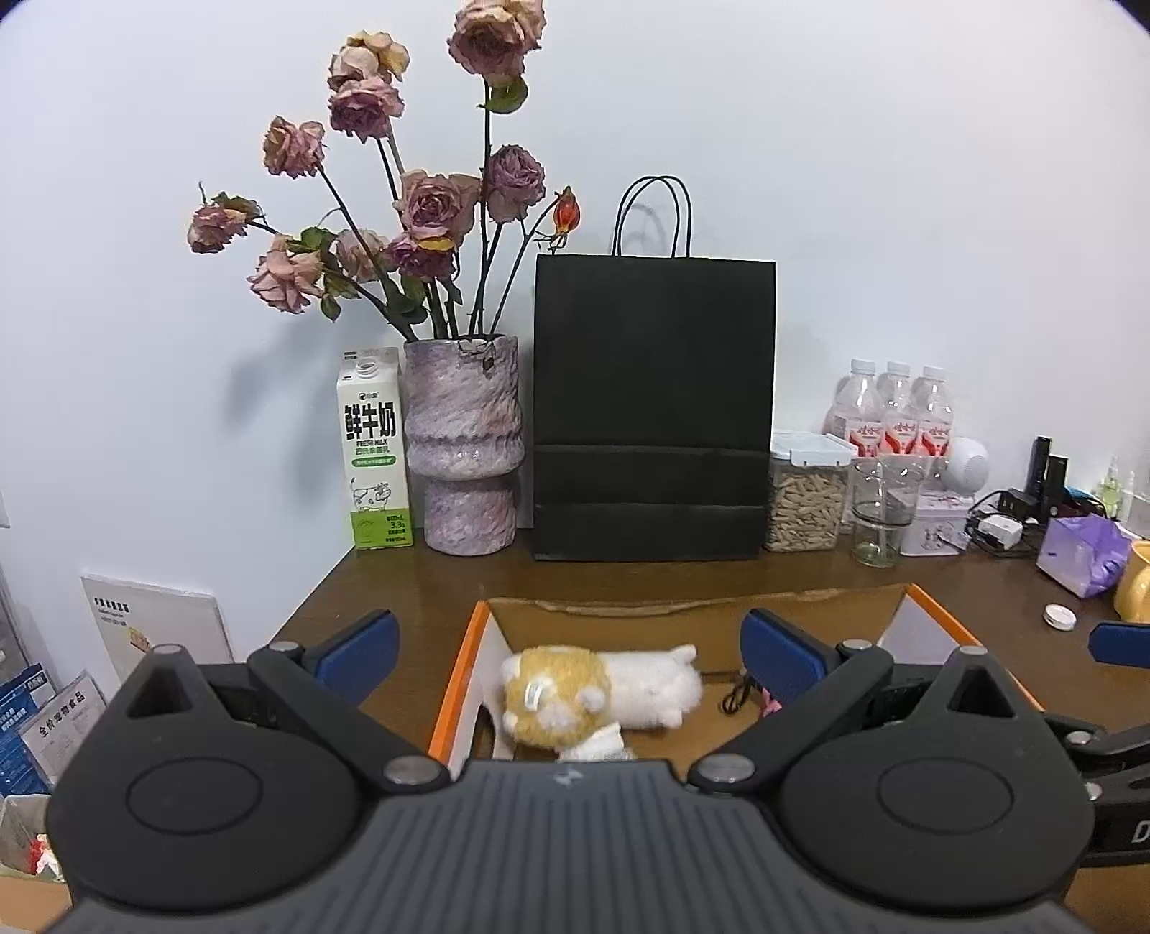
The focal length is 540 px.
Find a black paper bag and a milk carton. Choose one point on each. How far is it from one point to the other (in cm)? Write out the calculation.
Black paper bag: pixel (652, 355), depth: about 54.1 cm
Milk carton: pixel (373, 462), depth: about 59.1 cm
Gap in the image plane: about 33.1 cm
Depth gap = 59.1 - 54.1 = 5.0 cm
Distance = sqrt(gap in the image plane^2 + depth gap^2) = sqrt(33.1^2 + 5.0^2) = 33.5 cm
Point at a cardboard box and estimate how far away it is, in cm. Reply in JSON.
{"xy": [896, 617], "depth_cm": 36.3}
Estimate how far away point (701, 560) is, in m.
0.589
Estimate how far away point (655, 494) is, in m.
0.575
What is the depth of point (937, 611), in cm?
31.8
